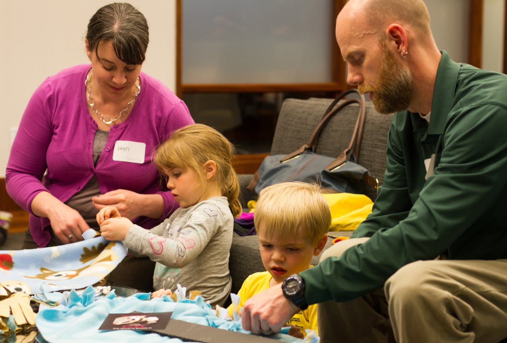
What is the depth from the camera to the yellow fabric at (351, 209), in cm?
331.5
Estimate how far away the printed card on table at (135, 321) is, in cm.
269.1
